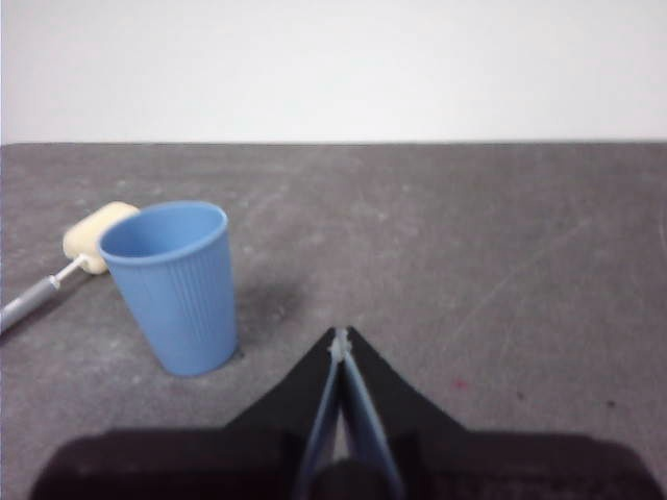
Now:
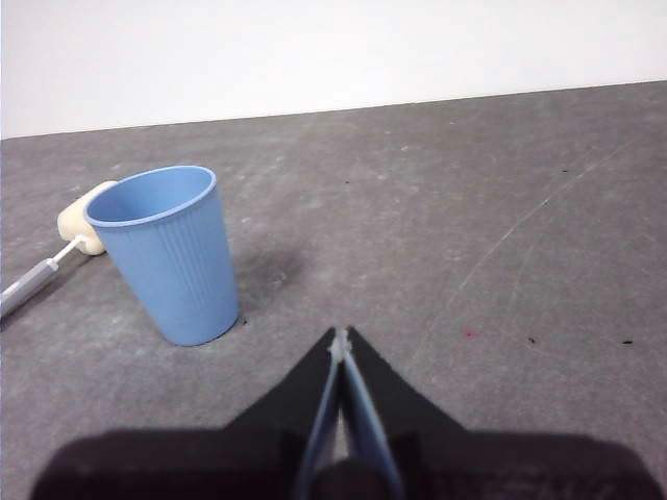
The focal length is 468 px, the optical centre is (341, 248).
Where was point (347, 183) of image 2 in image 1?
[349, 219]
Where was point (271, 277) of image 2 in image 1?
[270, 311]
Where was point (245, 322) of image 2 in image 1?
[242, 356]
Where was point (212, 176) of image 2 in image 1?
[223, 217]
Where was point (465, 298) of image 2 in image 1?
[458, 347]
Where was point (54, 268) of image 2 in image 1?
[57, 286]
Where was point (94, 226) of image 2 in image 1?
[108, 260]
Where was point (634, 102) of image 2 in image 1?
[629, 160]
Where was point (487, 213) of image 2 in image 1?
[482, 261]
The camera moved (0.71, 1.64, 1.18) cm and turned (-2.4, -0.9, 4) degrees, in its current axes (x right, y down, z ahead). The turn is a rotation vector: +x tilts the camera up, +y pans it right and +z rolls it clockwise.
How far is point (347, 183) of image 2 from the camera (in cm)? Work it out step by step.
Match in image 1: (349, 219)
Lens distortion: small
Corrected for the turn = (349, 219) rotated by (2.4, 0.9, -4) degrees = (354, 199)
Shift in y = 199 − 183 = 16 px
Pixels from centre = 199 − 248 = -49 px
Depth = (focal length × move down − pixels from centre × move ahead) ÷ shift = (468 × 1.64 − (-49) × 1.18) ÷ 16 = (767.52 − (-57.82)) ÷ 16 = 825.34 ÷ 16 = 51.6 cm
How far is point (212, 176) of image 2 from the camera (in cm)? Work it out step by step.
Match in image 1: (223, 217)
Lens distortion: small
Corrected for the turn = (223, 217) rotated by (2.4, 0.9, -4) degrees = (228, 205)
Shift in y = 205 − 176 = 29 px
Pixels from centre = 205 − 248 = -43 px
Depth = (focal length × move down − pixels from centre × move ahead) ÷ shift = (468 × 1.64 − (-43) × 1.18) ÷ 29 = (767.52 − (-50.74)) ÷ 29 = 818.26 ÷ 29 = 28.2 cm
